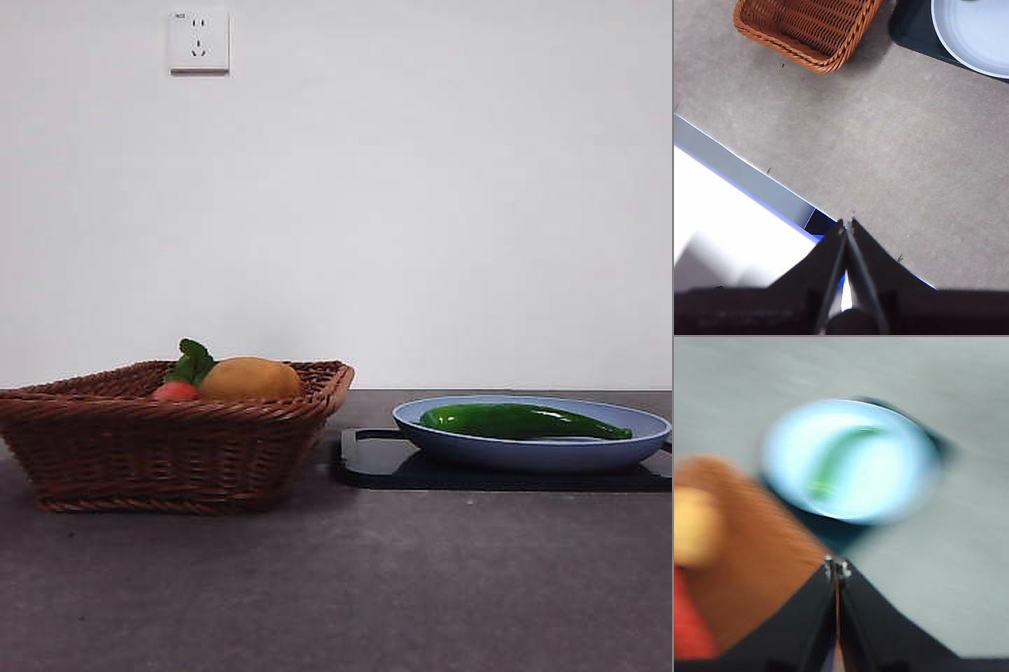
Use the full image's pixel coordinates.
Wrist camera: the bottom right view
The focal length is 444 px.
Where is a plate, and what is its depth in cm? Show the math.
Location: (898, 488)
Edges: (766, 438), (933, 482)
Size in the image = √((933 - 766)² + (482 - 438)²) = 173 px
Real size ≈ 24.5 cm
Distance from the camera = focal length × real size / size in the image = 444 × 24.5 / 173 = 62.9 cm
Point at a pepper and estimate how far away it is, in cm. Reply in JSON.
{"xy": [829, 460], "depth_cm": 61.1}
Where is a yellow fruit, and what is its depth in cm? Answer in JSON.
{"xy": [682, 527], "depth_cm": 47.3}
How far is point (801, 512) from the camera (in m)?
0.561
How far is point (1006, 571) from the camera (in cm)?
50.9
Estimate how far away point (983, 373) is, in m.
0.726
